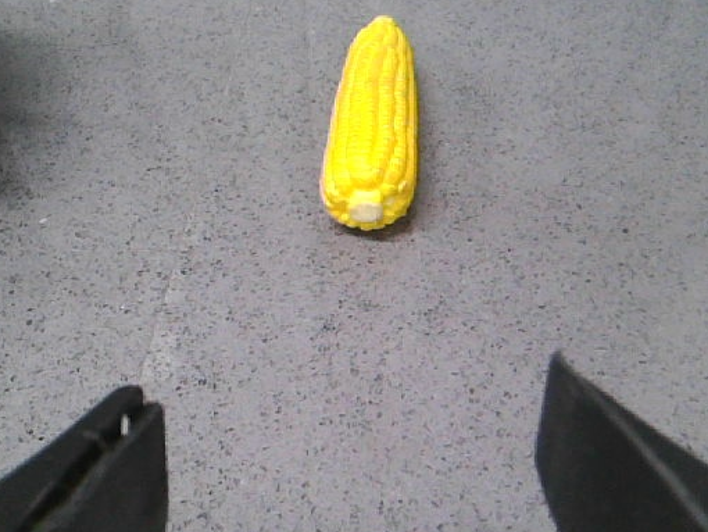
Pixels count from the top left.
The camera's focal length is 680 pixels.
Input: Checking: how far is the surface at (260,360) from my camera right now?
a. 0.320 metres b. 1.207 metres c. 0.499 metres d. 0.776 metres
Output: a
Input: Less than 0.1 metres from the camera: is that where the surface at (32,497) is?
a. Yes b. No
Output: a
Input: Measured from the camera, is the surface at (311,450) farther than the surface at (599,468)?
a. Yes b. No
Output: a
